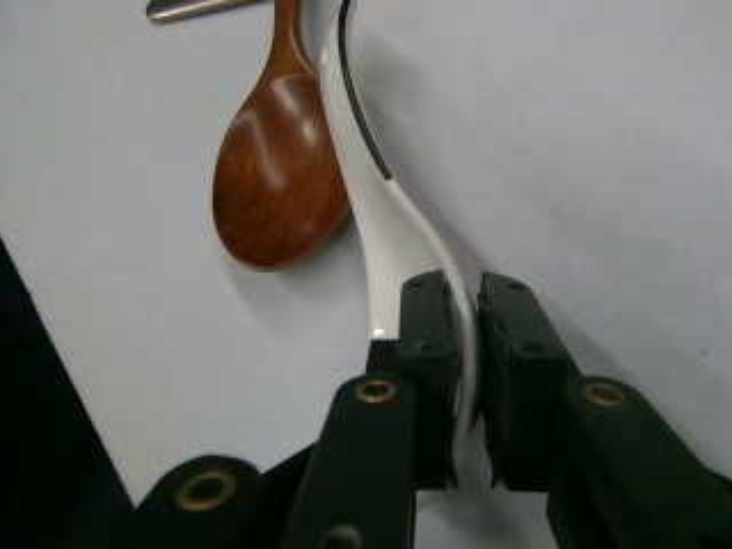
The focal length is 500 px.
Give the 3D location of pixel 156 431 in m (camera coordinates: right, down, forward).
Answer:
(-0.052, 0.039, 0.130)

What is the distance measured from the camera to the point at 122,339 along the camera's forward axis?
0.473 feet

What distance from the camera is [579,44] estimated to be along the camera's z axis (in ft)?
0.473

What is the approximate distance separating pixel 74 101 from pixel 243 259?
0.116 meters

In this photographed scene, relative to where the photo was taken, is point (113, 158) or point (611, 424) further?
point (113, 158)

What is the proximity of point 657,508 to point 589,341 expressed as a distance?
0.068 m

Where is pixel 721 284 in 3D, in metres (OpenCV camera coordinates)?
(0.082, 0.002, 0.106)

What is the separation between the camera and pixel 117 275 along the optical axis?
15.4cm

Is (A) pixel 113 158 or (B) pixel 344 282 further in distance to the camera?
(A) pixel 113 158

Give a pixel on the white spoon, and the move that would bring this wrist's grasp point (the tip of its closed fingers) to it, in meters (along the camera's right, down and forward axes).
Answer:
[369, 172], offset (-0.018, -0.030, 0.004)

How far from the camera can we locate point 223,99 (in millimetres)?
174

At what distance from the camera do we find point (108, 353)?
0.471 feet

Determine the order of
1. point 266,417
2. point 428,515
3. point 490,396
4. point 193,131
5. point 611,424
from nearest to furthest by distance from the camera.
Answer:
point 611,424
point 490,396
point 428,515
point 266,417
point 193,131

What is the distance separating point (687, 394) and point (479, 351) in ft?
0.168

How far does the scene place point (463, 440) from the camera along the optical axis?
3.32 inches

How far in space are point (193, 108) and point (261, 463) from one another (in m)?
0.121

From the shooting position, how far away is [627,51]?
0.139 meters

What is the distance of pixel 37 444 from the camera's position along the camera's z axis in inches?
10.13

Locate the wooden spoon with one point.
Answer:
(275,161)
